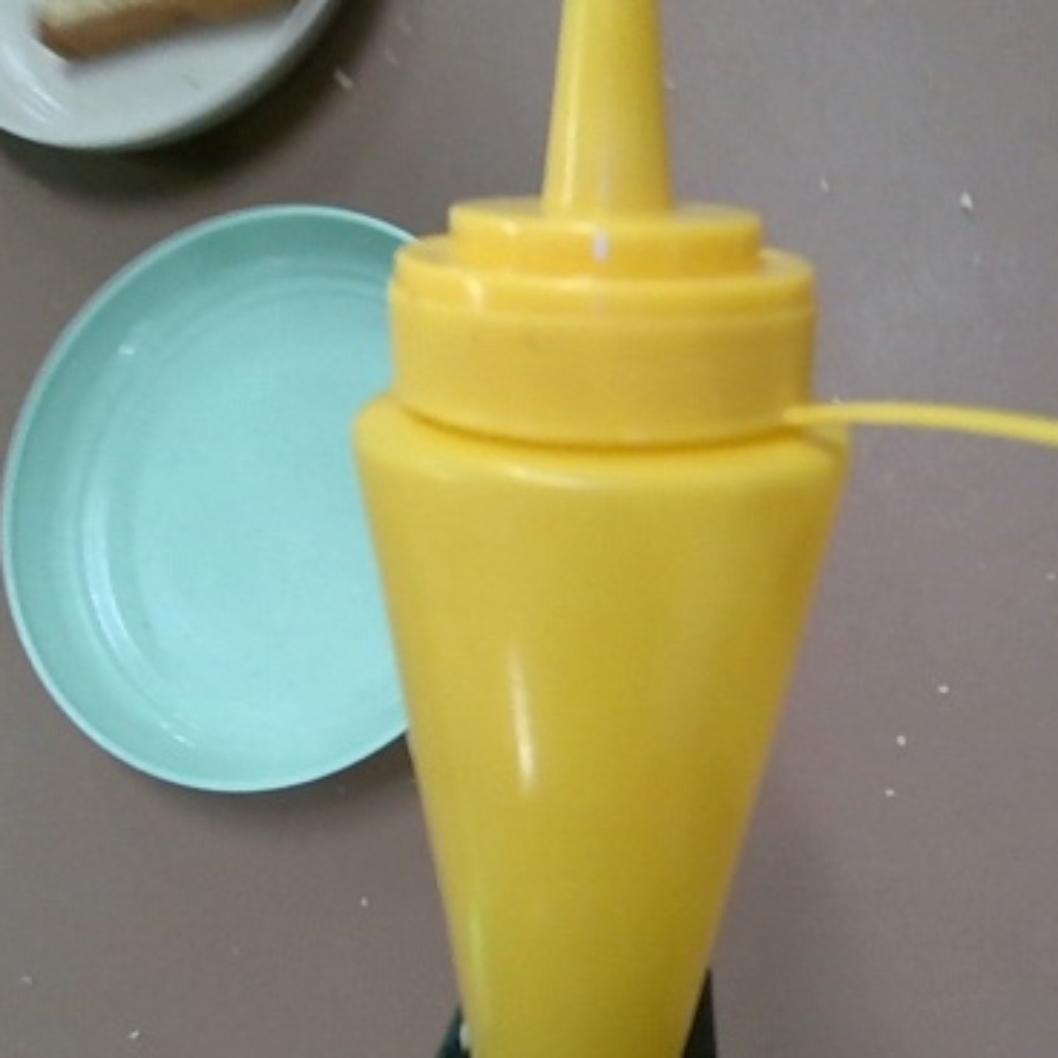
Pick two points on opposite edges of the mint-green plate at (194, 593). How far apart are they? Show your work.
Real span ≈ 19.5 cm
Edges: (202, 225), (202, 786)
Span in the image = 786 − 225 = 561 px
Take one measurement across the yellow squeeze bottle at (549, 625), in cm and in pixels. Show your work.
Real span ≈ 3.4 cm
Edges: (399, 646), (809, 591)
Span in the image = √((809 − 399)² + (646 − 591)²) = 414 px
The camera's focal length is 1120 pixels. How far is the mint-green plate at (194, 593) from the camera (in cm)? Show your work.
Distance from the camera = focal length × real span / span in the image = 1120 × 19.5 / 561 = 38.9 cm
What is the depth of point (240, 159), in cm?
42.2
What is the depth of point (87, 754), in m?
0.400
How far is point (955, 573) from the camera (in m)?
0.340
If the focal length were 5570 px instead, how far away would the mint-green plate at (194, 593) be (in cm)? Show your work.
Distance from the camera = focal length × real span / span in the image = 5570 × 19.5 / 561 = 193.6 cm
